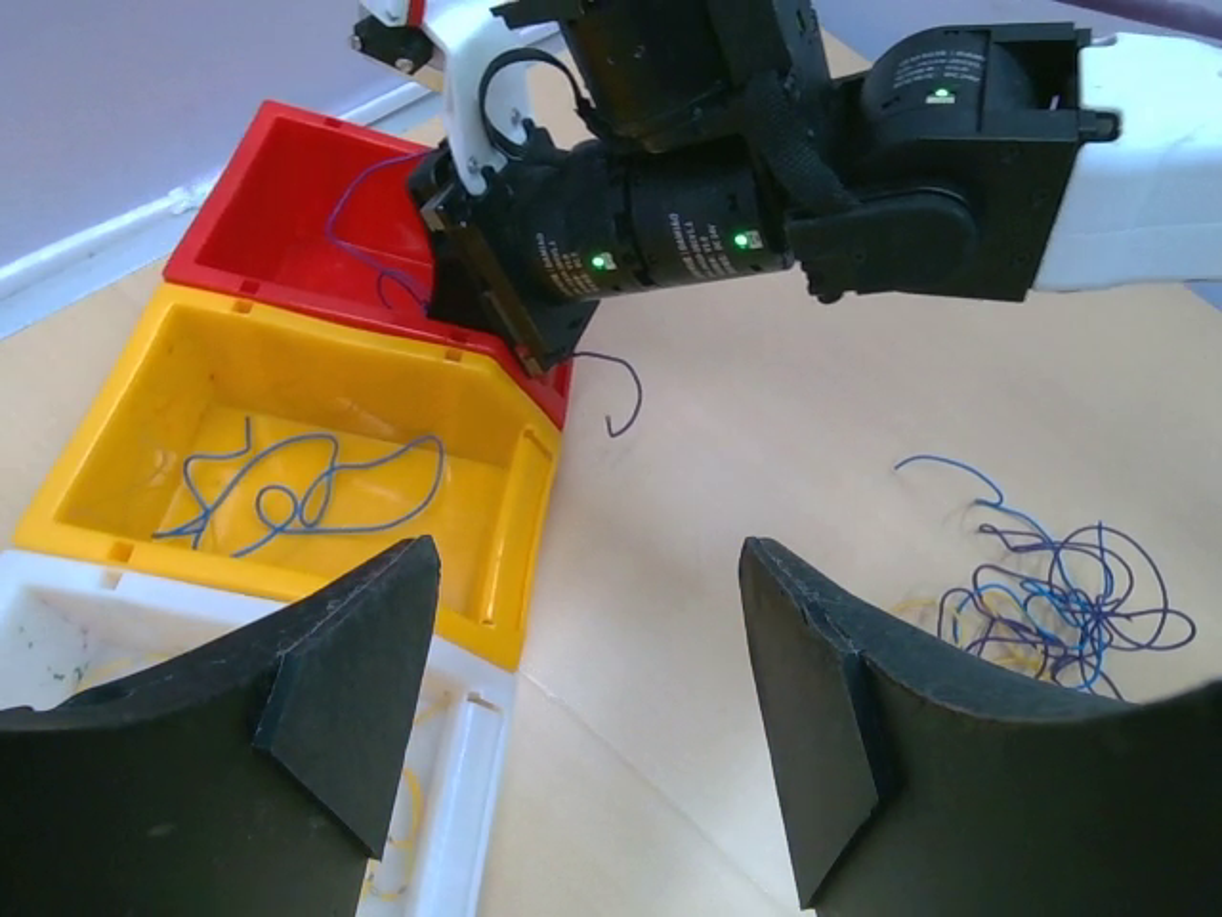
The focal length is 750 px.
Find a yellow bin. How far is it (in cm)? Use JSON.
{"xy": [294, 411], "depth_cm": 36.5}
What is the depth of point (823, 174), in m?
0.22
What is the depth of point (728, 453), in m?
0.42
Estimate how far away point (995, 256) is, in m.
0.23
